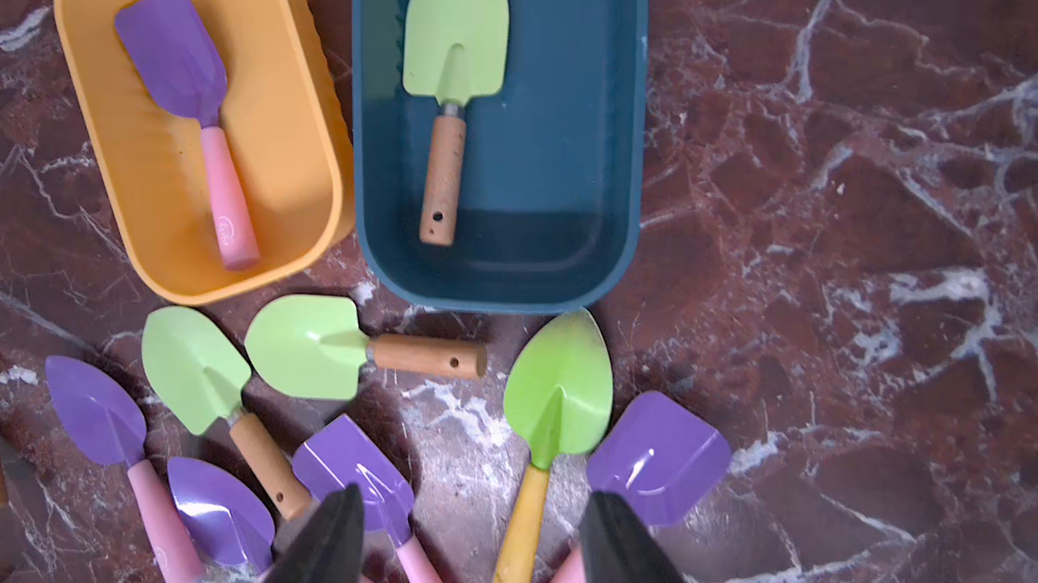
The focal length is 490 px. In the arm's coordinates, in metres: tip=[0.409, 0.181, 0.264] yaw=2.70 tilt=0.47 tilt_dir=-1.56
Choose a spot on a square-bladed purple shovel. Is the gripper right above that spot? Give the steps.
Square-bladed purple shovel: at (172, 48)
Spot straight below the gripper: (543, 310)
Offset right in the picture ≈ -0.281 m
Offset up in the picture ≈ 0.164 m
Picture right, in the arm's axes = (cos(yaw), sin(yaw)) = (cos(2.70), sin(2.70)) = (-0.904, 0.427)
Picture up, in the arm's axes = (-sin(yaw), cos(yaw)) = (-0.427, -0.904)
Move = offset right × picture right + offset up × picture up = -0.281 × (-0.904, 0.427) + 0.164 × (-0.427, -0.904) = (0.184, -0.268) m
Target = tip + move = (0.409, 0.181) + (0.184, -0.268) = (0.593, -0.087) m
Length of the move = √(0.184² + (-0.268)²) = 0.325 m
Lined up (within 0.02 m)? 0.325 ≥ 0.02, so no
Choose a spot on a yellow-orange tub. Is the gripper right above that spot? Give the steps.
Yellow-orange tub: at (126, 185)
Spot straight below the gripper: (543, 310)
Offset right in the picture ≈ -0.288 m
Offset up in the picture ≈ 0.066 m
Picture right, in the arm's axes = (cos(yaw), sin(yaw)) = (cos(2.70), sin(2.70)) = (-0.904, 0.427)
Picture up, in the arm's axes = (-sin(yaw), cos(yaw)) = (-0.427, -0.904)
Move = offset right × picture right + offset up × picture up = -0.288 × (-0.904, 0.427) + 0.066 × (-0.427, -0.904) = (0.232, -0.183) m
Target = tip + move = (0.409, 0.181) + (0.232, -0.183) = (0.641, -0.002) m
Length of the move = √(0.232² + (-0.183)²) = 0.295 m
Lined up (within 0.02 m)? 0.295 ≥ 0.02, so no
